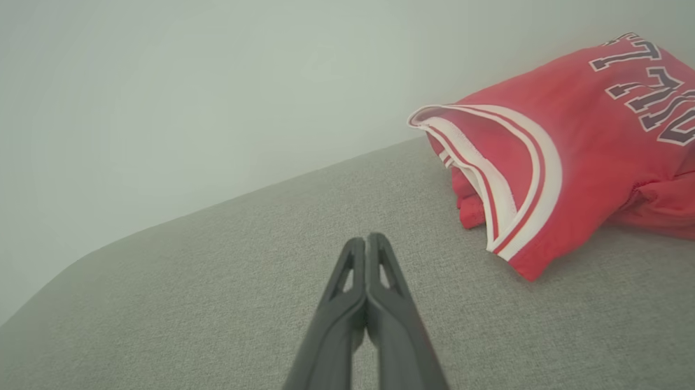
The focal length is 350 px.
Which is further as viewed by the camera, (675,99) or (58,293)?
(58,293)

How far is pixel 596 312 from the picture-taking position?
0.190 m

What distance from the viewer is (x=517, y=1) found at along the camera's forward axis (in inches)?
22.27

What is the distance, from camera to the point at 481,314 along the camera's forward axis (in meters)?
0.213

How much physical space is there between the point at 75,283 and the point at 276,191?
0.372m

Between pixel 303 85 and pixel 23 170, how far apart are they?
71.8cm

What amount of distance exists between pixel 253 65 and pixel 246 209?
299 millimetres

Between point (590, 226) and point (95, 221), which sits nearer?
point (590, 226)

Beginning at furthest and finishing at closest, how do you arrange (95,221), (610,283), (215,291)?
(95,221), (215,291), (610,283)

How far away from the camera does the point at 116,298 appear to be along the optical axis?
43.8cm

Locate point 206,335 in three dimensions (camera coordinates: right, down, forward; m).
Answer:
(-0.122, 0.121, 0.297)

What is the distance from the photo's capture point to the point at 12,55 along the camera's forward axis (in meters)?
0.681

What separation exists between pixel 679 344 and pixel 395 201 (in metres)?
0.238

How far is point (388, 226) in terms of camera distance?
0.321 meters

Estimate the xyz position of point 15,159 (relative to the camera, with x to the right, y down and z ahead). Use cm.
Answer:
(-77.1, -8.4, 81.5)

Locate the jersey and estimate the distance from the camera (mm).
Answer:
(587, 145), 237 mm

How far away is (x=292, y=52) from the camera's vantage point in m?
0.642

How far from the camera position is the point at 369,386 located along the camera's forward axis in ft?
0.644
